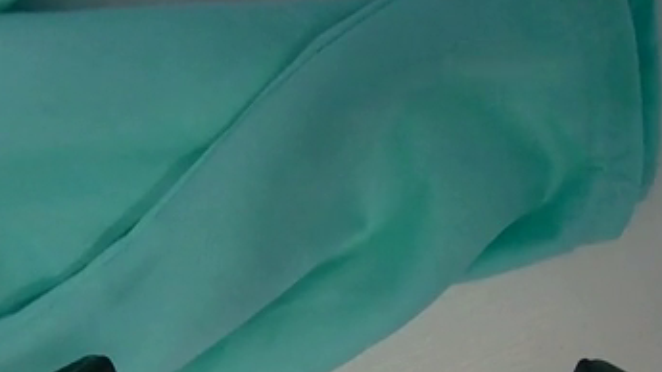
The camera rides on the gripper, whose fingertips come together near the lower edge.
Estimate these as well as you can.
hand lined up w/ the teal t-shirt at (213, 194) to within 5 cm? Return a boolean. true
